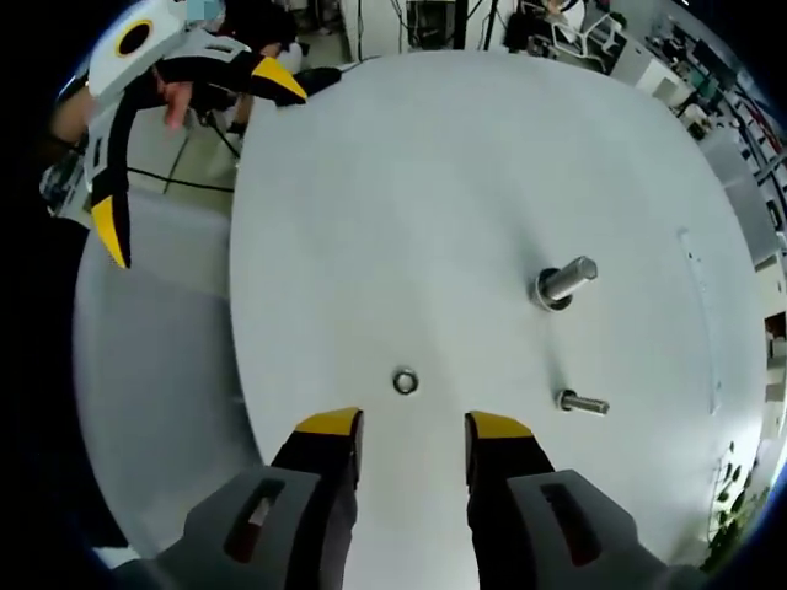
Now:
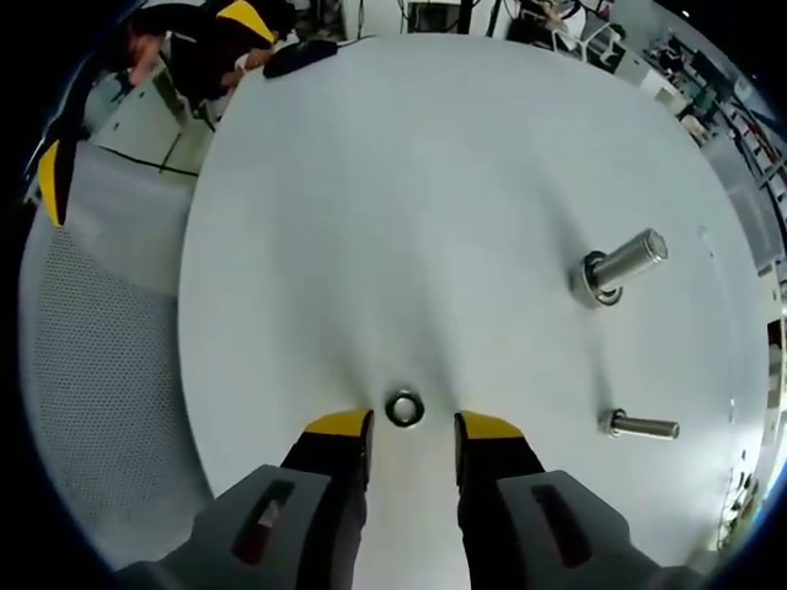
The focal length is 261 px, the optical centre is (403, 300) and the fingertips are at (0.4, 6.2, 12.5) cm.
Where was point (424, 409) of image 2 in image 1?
[419, 382]
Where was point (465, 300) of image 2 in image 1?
[446, 308]
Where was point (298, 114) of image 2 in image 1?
[313, 146]
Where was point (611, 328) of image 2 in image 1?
[563, 328]
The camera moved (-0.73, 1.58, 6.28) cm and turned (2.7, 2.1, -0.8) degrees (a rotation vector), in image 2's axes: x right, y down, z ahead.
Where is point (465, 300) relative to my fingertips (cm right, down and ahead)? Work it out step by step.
Match in image 1: (446, 308)
Lens distortion: small
Corrected for the turn = (446, 308) rotated by (-2.7, -2.1, 0.8) degrees = (436, 321)
Parallax in x = 436 − 465 = -29 px
Pixels from centre = 436 − 403 = 33 px
Depth = (focal length × move right − pixels from centre × move ahead) / parallax = (261 × (-0.73) − 33 × 6.28) / (-29) = (-190.53 − 207.24) / (-29) = -397.77 / (-29) = 13.7 cm
Right of the camera = (x − centre x) × depth / focal length = (465 − 403) × 13.7 / 261 = 3.3 cm
Down from the camera = (y − centre y) × depth / focal length = (300 − 300) × 13.7 / 261 = 0.0 cm
Offset = (right, down, depth) − fingertips = (3.3, 0.0, 13.7) − (0.4, 6.2, 12.5) = (2.9, -6.2, 1.2) cm
Between the fingers? no
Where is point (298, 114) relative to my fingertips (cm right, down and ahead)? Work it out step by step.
Match in image 1: (313, 146)
Lens distortion: too large to triangulate
Estimated depth ≈ 18.8 cm
Right of the camera ≈ -10.0 cm
Down from the camera ≈ -17.7 cm
Offset = (right, down, depth) − fingertips = (-10.0, -17.7, 18.8) − (0.4, 6.2, 12.5) = (-10.4, -23.9, 6.3) cm
Between the fingers? no
